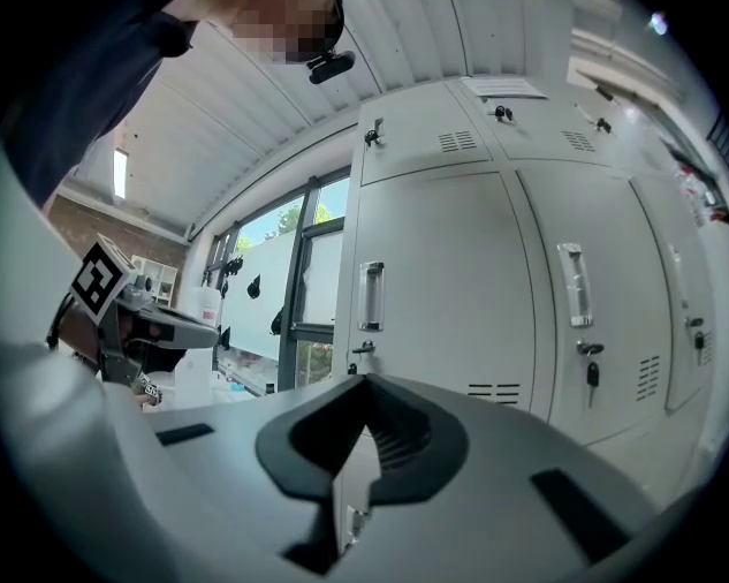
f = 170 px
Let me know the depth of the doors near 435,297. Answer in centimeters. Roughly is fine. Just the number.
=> 22
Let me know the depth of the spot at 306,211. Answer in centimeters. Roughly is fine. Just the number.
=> 146
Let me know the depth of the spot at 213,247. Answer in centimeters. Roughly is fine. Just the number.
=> 265
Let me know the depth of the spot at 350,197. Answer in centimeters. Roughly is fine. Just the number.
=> 33
